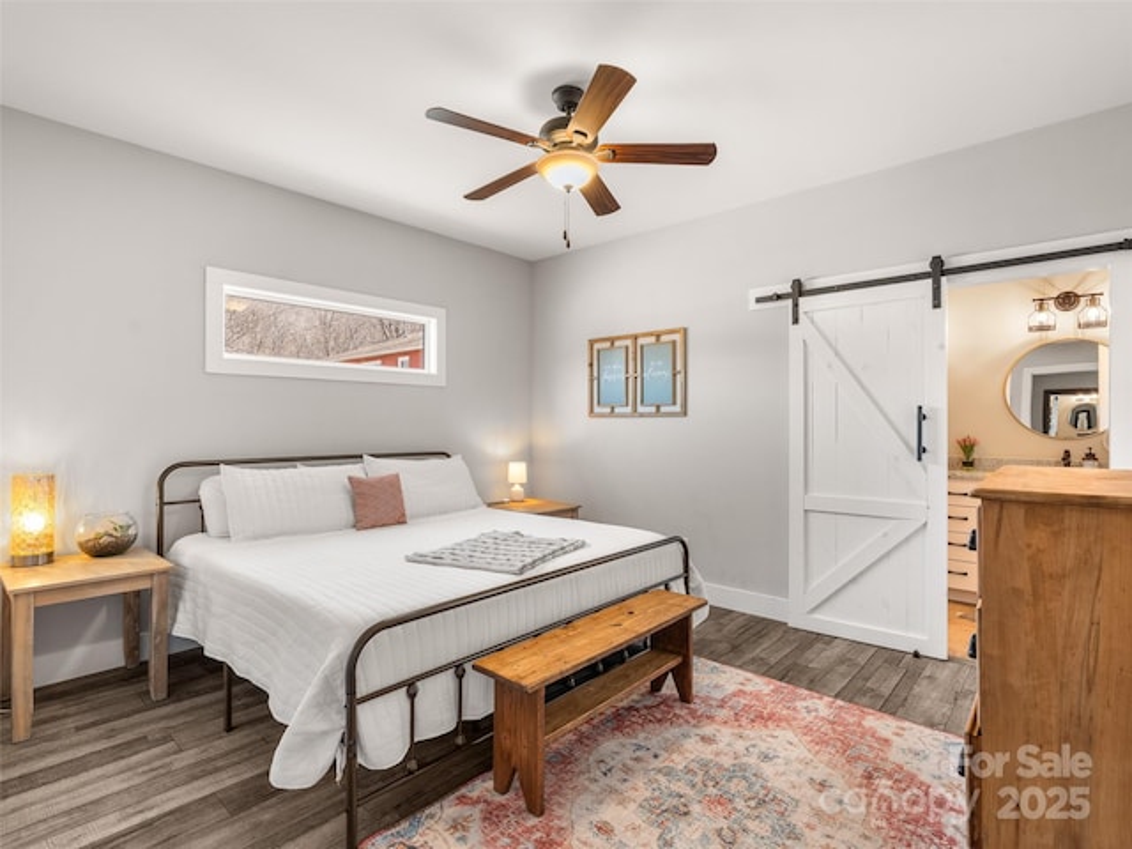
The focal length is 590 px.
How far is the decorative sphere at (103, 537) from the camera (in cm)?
296.9
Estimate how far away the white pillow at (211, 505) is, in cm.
327.5
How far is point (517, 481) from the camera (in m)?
5.082
